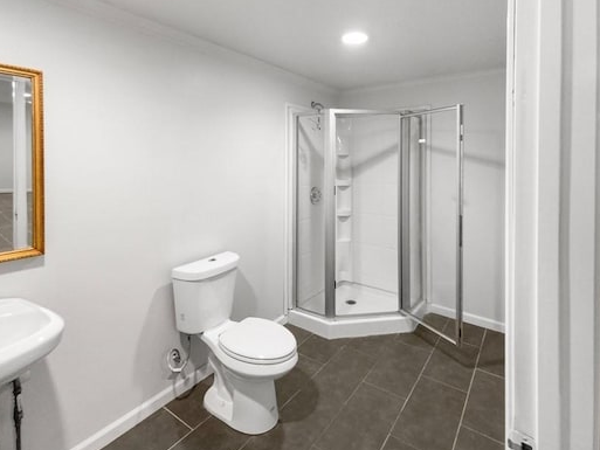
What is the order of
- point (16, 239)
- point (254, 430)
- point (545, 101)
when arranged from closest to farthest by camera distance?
point (545, 101) → point (16, 239) → point (254, 430)

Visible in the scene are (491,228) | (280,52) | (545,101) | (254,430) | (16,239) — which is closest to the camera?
(545,101)

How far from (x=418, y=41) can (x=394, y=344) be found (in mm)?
2223

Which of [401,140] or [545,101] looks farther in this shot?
[401,140]

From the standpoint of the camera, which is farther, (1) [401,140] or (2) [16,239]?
(1) [401,140]

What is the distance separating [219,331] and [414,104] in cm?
258

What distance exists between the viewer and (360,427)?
189 centimetres

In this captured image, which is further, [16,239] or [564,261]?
[16,239]

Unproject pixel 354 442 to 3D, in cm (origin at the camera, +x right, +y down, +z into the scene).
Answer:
(29, 113, 179)

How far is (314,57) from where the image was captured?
2.46 meters

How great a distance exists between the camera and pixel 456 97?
2883mm

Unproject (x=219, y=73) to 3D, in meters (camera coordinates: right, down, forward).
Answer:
(-0.55, -1.04, 2.29)

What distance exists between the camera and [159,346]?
2.08 metres

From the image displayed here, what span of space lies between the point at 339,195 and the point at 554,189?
3.04 metres

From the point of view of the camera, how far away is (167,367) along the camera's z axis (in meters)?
2.12

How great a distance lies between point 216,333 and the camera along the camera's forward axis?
6.78ft

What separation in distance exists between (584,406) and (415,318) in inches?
98.8

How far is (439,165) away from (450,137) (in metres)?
0.26

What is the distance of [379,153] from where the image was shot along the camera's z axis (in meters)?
3.31

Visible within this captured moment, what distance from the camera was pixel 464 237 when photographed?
2972 mm

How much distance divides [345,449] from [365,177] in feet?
7.87

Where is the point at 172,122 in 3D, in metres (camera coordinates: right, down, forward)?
(-0.77, -0.63, 2.04)

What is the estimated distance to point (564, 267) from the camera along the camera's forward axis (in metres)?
0.47
